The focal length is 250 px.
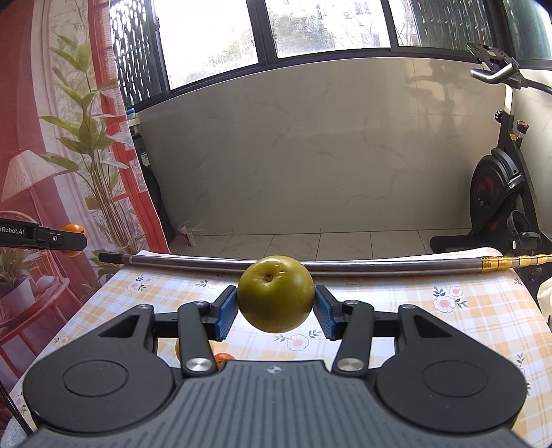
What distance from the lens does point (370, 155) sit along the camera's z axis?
124.7 cm

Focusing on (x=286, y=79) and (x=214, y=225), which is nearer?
(x=286, y=79)

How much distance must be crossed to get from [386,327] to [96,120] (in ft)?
3.530

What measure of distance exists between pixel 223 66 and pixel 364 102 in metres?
0.883

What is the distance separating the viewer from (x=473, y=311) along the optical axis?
11.59 inches

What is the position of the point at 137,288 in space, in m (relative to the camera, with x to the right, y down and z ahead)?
(-0.314, 0.139, 0.521)

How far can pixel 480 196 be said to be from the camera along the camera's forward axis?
3.065ft

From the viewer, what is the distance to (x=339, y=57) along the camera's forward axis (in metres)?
1.082

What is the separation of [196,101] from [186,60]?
0.389m

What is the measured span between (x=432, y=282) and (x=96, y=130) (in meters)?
1.125

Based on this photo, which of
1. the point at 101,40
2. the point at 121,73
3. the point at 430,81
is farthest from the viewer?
the point at 121,73

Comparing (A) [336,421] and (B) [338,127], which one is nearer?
(A) [336,421]

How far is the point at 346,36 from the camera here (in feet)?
3.591

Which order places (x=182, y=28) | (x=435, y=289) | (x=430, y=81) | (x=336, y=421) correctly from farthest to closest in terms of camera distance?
(x=182, y=28) → (x=430, y=81) → (x=435, y=289) → (x=336, y=421)

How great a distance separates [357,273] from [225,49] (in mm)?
1526

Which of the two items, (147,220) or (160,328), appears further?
(147,220)

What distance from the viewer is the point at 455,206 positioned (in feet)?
3.991

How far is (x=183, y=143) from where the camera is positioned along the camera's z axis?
4.925 ft

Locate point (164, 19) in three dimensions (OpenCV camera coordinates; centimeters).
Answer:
(-76.6, -145.9, 123.9)

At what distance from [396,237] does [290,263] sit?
1400 mm

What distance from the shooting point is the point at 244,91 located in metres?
1.256

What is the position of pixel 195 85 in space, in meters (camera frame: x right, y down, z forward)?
(-0.491, -0.889, 1.384)

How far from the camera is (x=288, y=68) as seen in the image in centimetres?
113.7
